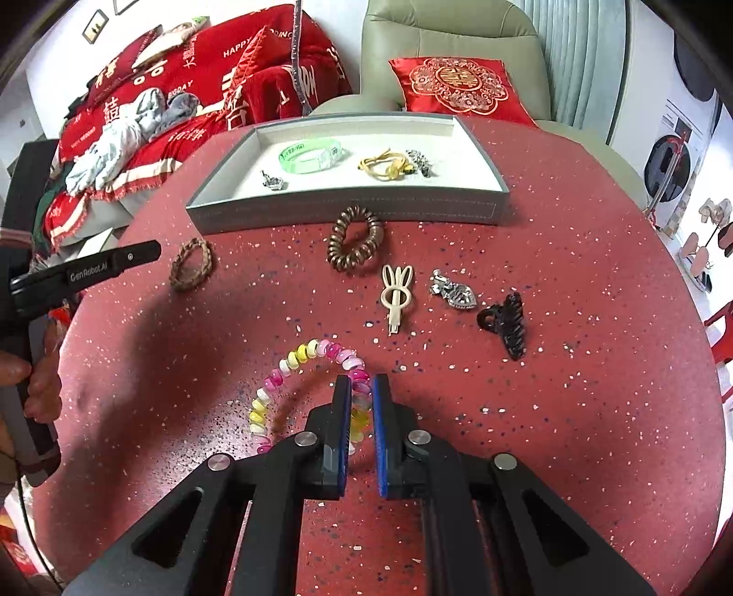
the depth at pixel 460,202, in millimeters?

205 millimeters

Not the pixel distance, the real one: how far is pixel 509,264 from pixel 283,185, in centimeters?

23.5 centimeters

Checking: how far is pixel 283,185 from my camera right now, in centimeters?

27.3 centimeters

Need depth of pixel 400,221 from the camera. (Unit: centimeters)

22.8 centimeters

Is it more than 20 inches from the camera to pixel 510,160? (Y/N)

N

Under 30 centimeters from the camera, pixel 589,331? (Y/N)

Y

